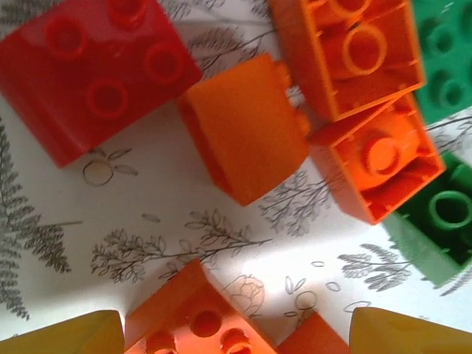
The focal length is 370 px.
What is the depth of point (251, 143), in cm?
9.1
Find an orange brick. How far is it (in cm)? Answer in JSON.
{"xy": [209, 346], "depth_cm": 10.9}
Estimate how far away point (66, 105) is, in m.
0.09
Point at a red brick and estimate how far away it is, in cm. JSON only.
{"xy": [87, 59], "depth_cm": 8.7}
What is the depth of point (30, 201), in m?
0.11
